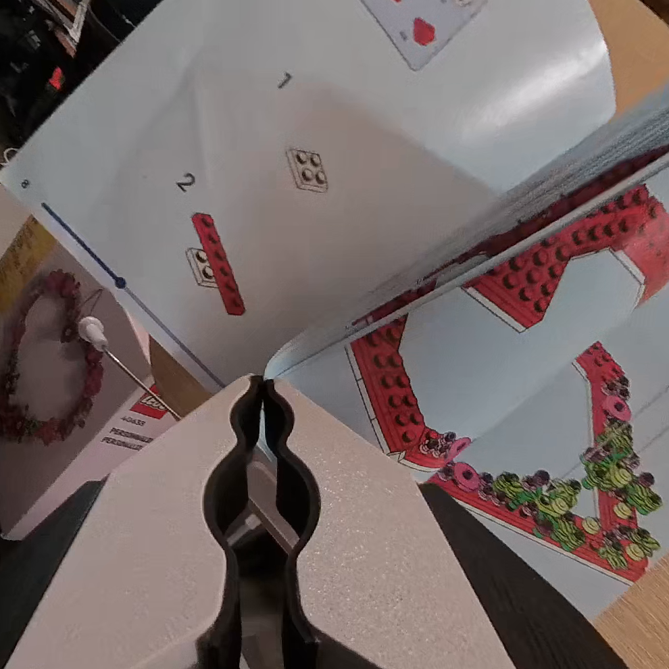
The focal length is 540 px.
distance from camera to point column 226, row 329? A rough figure will do. -> 0.20 metres.
how far between point column 11, row 94 and the Lego box @ column 52, row 398
A rough figure will do. -> 4.03 metres.
Need the farther of the Lego box @ column 52, row 398 and the raised page @ column 247, row 132 from the camera. -> The Lego box.
Find the depth of point column 526, row 228. A rough figure will do. -> 0.14 metres.
Could you tell me how far apart the raised page @ column 247, row 132 and point column 226, row 329 really are? A rough figure will do. -> 0.06 metres.
